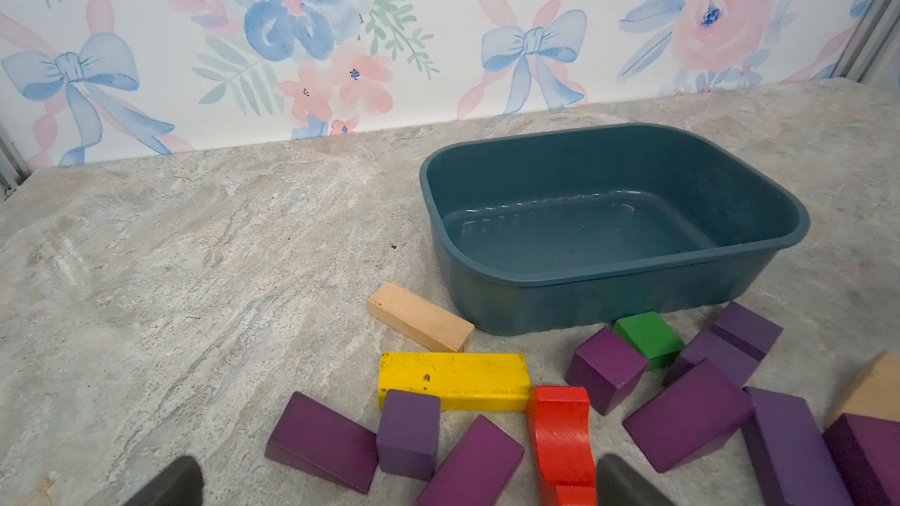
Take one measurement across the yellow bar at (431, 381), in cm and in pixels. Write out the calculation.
True span ≈ 8.9 cm
Opposite edges: (378, 380), (530, 383)
Apparent span = √((530 - 378)² + (383 - 380)²) = 152 px
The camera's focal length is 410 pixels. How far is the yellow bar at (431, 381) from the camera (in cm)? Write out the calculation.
Depth = focal length · true span / apparent span = 410 · 8.9 / 152 = 24.0 cm
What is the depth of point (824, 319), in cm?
27.8
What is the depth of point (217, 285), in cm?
33.2
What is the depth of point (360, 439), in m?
0.225
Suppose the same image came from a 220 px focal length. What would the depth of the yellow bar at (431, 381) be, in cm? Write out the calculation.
Depth = focal length · true span / apparent span = 220 · 8.9 / 152 = 12.9 cm
